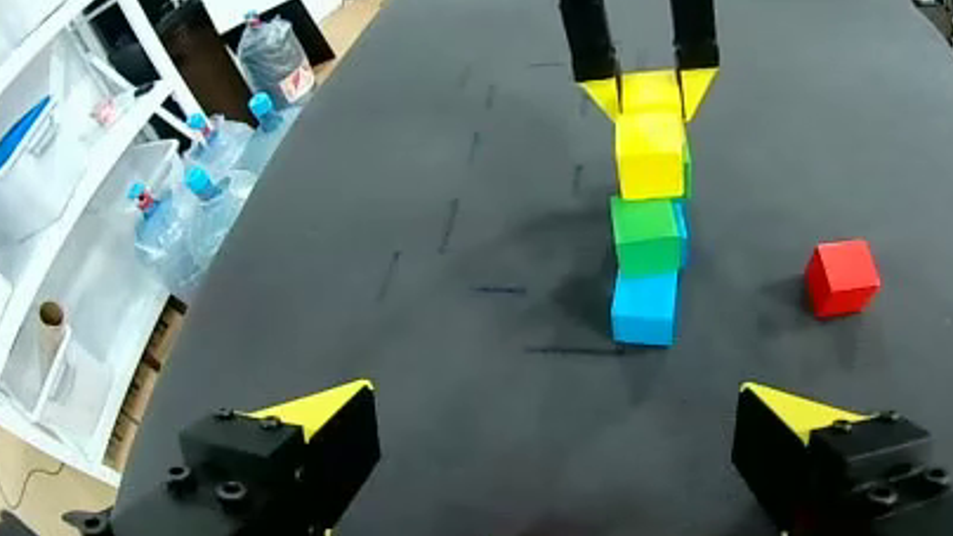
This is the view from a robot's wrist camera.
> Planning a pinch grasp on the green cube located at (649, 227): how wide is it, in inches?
1.2 in
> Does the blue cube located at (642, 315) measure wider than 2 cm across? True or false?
true
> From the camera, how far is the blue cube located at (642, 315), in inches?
9.1 in
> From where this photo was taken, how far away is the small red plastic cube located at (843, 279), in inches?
8.7 in
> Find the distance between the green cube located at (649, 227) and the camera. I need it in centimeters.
22.7 cm
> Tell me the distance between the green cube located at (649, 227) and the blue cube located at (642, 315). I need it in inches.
1.7 in
